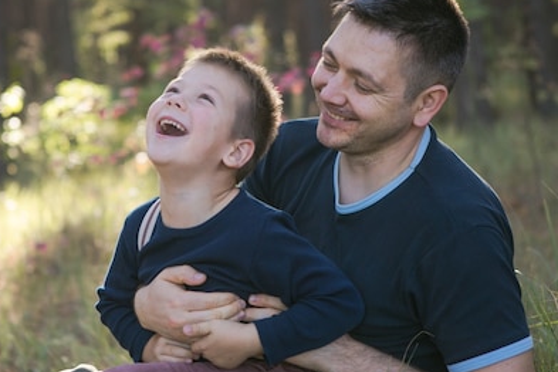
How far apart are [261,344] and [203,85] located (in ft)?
2.86

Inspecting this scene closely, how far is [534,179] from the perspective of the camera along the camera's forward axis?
8396 millimetres

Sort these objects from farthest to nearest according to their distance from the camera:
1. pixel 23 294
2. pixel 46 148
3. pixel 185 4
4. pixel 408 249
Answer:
pixel 185 4 → pixel 46 148 → pixel 23 294 → pixel 408 249

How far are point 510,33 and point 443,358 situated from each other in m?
19.5

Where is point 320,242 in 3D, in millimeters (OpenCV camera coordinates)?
(136, 187, 3214)

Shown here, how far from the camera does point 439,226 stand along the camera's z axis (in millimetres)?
2918

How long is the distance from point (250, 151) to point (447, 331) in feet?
2.87

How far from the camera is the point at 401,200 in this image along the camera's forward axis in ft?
10.0

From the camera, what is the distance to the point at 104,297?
10.7 ft

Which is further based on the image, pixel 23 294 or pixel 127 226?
pixel 23 294

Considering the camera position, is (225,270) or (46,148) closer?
(225,270)

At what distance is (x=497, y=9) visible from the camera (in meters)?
19.2

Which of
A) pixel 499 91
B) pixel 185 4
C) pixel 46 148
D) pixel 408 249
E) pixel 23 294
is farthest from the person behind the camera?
pixel 185 4

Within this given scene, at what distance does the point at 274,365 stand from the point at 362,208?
0.58 meters

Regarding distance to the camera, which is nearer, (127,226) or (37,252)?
(127,226)

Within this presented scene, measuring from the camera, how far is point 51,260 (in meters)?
6.82

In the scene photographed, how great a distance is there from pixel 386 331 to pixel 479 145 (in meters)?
7.30

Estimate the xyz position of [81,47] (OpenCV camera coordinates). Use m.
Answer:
(-6.22, -4.37, 30.04)

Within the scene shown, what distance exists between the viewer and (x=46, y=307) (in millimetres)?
5988

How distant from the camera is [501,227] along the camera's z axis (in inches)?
116

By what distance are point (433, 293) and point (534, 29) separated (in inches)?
487

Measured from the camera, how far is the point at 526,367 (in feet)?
9.21

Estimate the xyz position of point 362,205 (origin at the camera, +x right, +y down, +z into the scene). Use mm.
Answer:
(269, 62, 3123)
